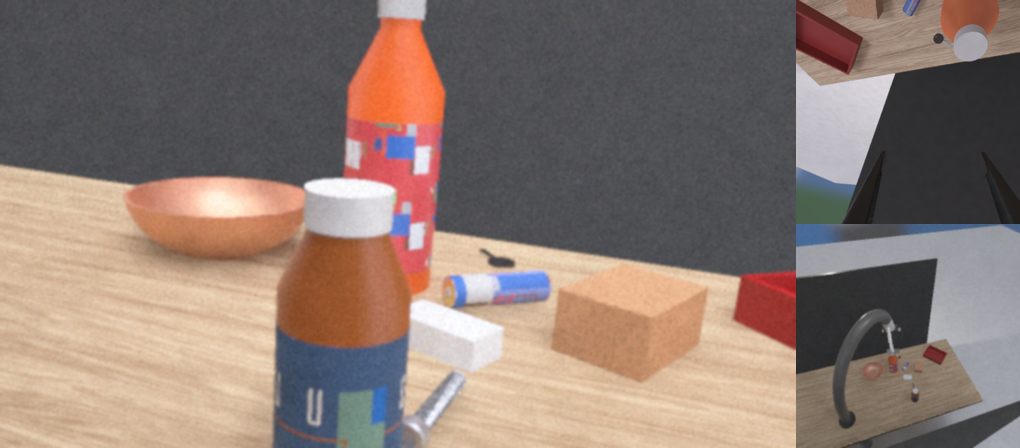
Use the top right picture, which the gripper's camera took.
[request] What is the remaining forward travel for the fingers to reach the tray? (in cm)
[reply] Around 32.8 centimeters forward.
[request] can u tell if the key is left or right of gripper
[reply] Looks like right.
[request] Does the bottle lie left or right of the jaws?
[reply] Hmm, right.
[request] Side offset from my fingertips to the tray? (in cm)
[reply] My estimate is 24.6 centimeters to the left.
